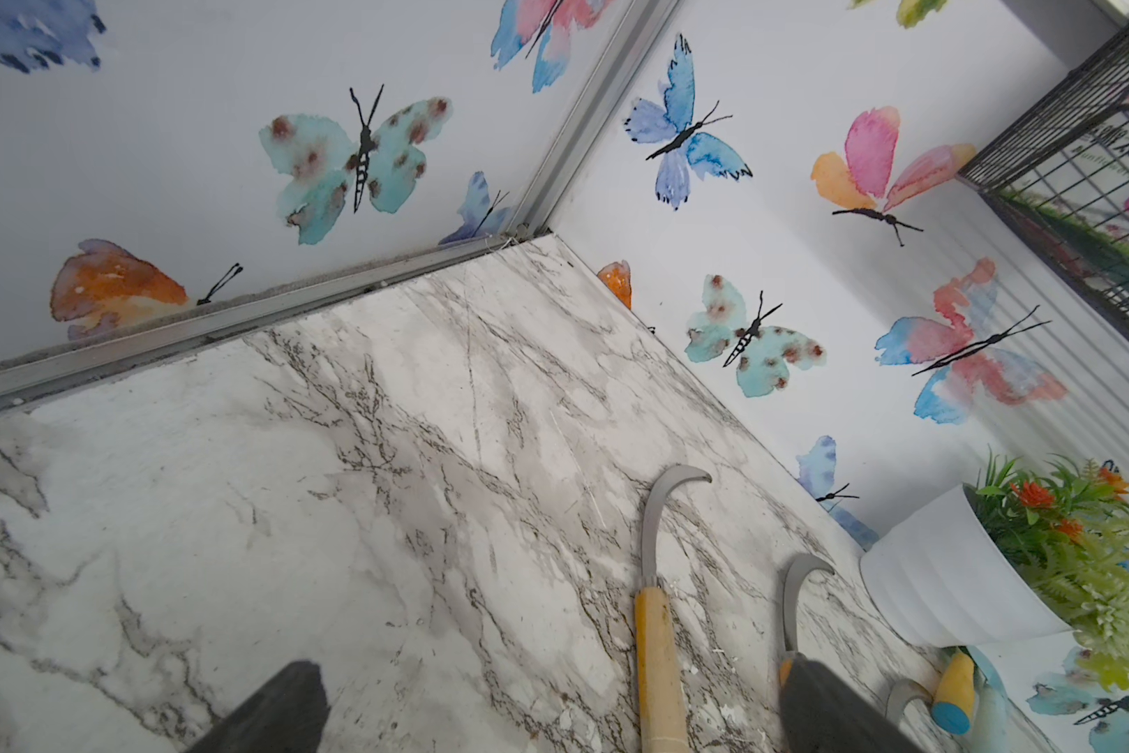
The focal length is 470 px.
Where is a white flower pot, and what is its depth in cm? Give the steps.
Pixel: (947, 590)
Edges: (903, 637), (1006, 559)
Size in the image = √((1006 − 903)² + (637 − 559)²) = 129 px
Actual size ≈ 11.5 cm
Distance = focal length × actual size ÷ size in the image = 470 × 11.5 ÷ 129 = 41.9 cm
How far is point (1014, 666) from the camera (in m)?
0.519
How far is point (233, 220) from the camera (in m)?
0.280
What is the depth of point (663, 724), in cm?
23.2
